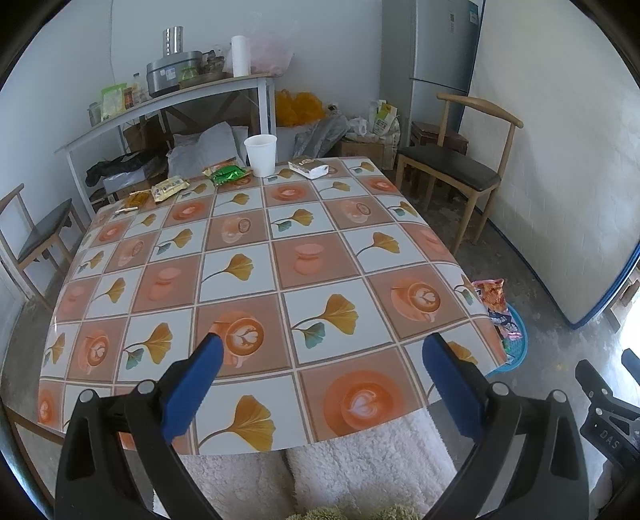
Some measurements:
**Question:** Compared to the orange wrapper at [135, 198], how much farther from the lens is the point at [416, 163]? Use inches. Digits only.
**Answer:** 15.9

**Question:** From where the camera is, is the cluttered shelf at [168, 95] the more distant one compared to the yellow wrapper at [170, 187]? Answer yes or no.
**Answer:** Yes

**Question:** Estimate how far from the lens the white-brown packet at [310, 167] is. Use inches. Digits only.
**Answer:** 19.2

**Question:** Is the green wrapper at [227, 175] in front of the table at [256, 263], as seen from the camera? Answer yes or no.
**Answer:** No

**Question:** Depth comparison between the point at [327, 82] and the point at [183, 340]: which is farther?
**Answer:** point at [327, 82]

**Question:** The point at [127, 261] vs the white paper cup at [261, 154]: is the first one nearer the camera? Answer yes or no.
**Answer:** Yes

